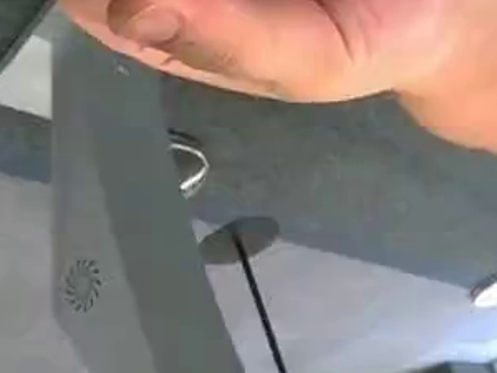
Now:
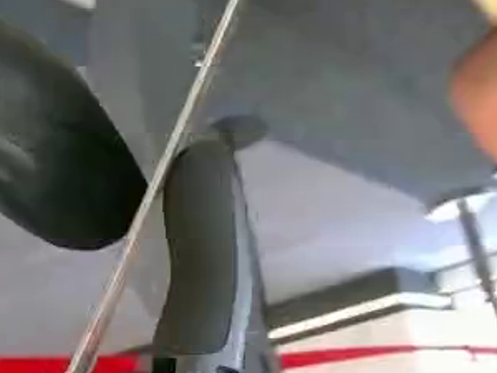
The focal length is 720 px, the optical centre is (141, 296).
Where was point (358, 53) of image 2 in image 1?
[360, 137]
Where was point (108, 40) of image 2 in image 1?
[69, 148]
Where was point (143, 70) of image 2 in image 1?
[105, 170]
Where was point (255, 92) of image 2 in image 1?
[257, 191]
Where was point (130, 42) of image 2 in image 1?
[88, 142]
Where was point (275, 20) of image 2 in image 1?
[263, 112]
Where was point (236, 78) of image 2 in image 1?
[233, 179]
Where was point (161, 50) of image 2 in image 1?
[126, 148]
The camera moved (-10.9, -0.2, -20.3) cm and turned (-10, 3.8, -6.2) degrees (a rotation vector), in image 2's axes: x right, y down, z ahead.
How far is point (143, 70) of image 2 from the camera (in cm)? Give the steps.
In image 1: (105, 170)
Lens distortion: small
Corrected for the turn = (105, 170) rotated by (10, -3.8, 6.2) degrees = (76, 28)
Shift in x = 76 - 143 = -67 px
Pixels from centre = 76 - 141 = -65 px
Depth = (focal length · move right - pixels from centre · move ahead) / shift = (720 · (-10.9) - (-65) · (-20.3)) / (-67) = (-7848 - 1319.5) / (-67) = -9167.5 / (-67) = 136.8 cm
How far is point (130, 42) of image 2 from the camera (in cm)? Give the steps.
In image 1: (88, 142)
Lens distortion: small
Corrected for the turn = (88, 142) rotated by (10, -3.8, 6.2) degrees = (60, -5)
Shift in x = 60 - 130 = -70 px
Pixels from centre = 60 - 141 = -81 px
Depth = (focal length · move right - pixels from centre · move ahead) / shift = (720 · (-10.9) - (-81) · (-20.3)) / (-70) = (-7848 - 1644.3) / (-70) = -9492.3 / (-70) = 135.6 cm
